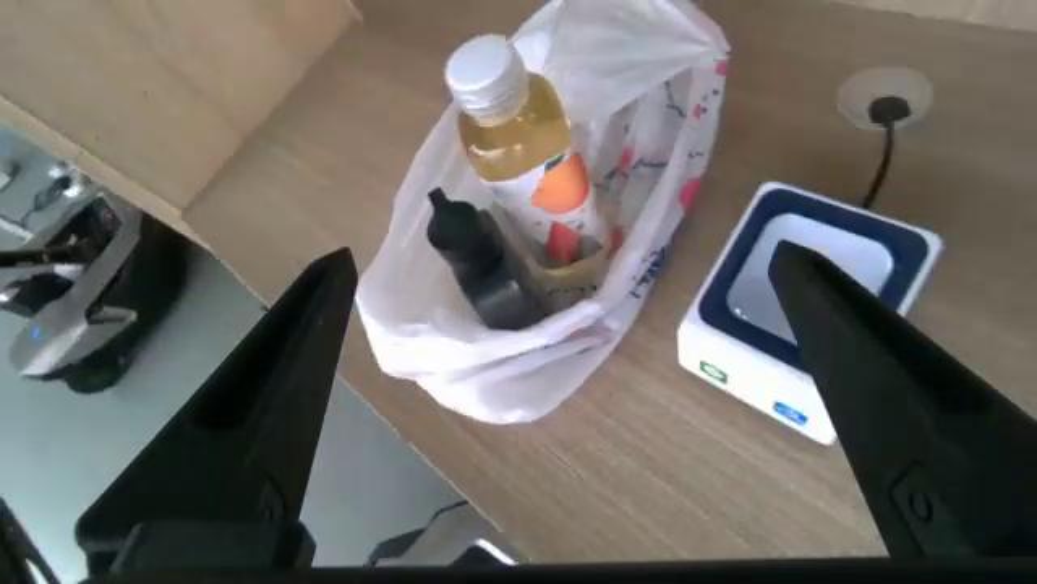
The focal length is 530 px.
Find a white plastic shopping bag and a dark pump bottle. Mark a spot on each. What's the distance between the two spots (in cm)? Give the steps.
White plastic shopping bag: at (627, 55), depth ≈ 39.4 cm
Dark pump bottle: at (465, 240), depth ≈ 31.1 cm
Difference in the image plane ≈ 18.4 cm
Depth difference = 39.4 - 31.1 = 8.3 cm
Straight-line distance = sqrt(difference in the image plane^2 + depth difference^2) = sqrt(18.4^2 + 8.3^2) = 20.2 cm
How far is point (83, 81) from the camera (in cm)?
51.7
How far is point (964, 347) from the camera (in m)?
0.312
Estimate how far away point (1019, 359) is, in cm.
30.1
